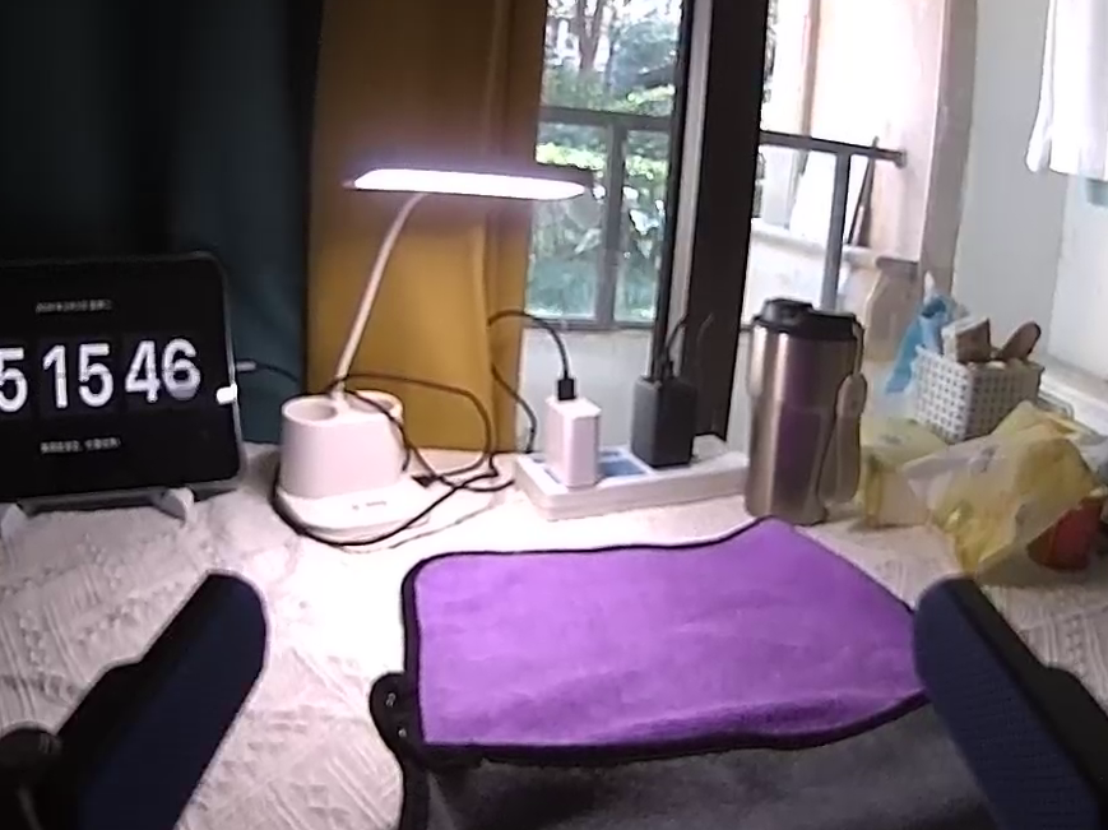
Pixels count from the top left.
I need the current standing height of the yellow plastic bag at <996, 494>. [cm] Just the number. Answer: 10.5
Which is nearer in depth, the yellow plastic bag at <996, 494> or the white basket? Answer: yellow plastic bag
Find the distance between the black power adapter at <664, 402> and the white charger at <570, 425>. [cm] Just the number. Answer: 8.6
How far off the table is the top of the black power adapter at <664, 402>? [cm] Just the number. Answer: 8.7
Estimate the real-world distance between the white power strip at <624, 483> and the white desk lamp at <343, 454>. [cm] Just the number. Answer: 20.9
